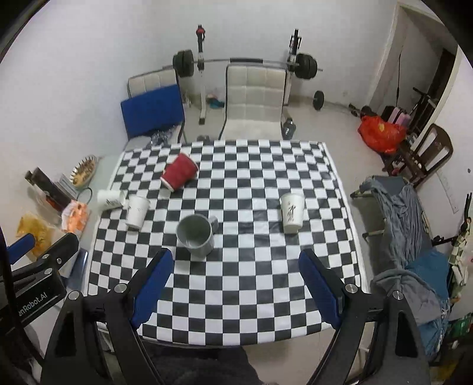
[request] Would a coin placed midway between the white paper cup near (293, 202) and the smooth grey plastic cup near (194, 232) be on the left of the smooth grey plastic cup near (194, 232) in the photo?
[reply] no
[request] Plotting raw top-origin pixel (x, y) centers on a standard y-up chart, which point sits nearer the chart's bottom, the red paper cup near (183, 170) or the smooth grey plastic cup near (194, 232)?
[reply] the red paper cup
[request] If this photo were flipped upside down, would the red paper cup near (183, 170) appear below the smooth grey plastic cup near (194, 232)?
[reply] yes
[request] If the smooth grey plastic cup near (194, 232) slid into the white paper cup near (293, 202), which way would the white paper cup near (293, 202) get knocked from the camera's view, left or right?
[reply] right
